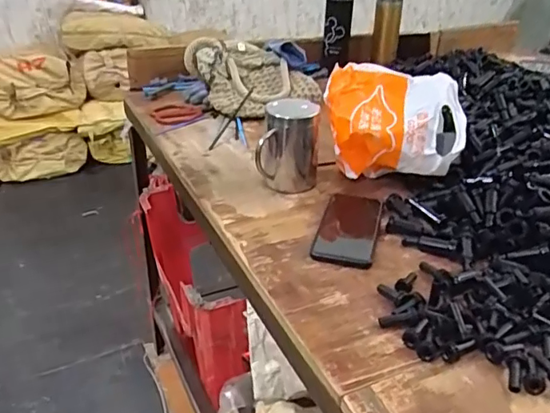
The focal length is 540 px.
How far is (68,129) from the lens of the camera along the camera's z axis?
2.18 m

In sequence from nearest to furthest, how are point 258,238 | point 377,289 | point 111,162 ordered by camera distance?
point 377,289 < point 258,238 < point 111,162

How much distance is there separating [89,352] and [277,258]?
1011 millimetres

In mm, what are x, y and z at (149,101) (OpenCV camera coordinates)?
(-254, -213, 1085)

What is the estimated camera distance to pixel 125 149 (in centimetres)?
229.5

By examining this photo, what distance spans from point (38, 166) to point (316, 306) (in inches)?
76.84

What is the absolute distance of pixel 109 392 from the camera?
1335 millimetres

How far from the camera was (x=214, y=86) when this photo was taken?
104.0 centimetres

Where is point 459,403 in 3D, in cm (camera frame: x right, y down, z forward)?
(15.9, 17.0, 46.2)

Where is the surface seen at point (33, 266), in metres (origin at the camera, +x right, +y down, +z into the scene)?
(-0.783, 0.193, 1.733)

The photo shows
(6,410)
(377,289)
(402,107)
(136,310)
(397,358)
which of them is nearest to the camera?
(397,358)

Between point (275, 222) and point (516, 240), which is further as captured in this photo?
point (275, 222)

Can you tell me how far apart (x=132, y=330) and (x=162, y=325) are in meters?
0.17

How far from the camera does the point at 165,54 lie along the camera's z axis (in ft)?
3.66

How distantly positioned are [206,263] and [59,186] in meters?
0.95

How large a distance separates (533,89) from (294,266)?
2.126 ft

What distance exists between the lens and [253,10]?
8.491ft

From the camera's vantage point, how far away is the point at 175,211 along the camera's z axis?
4.113 ft

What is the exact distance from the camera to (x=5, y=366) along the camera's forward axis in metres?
1.38

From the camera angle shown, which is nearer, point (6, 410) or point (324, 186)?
point (324, 186)

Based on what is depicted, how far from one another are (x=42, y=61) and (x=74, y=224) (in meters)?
0.65

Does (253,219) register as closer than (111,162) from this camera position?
Yes

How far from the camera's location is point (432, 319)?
535 mm
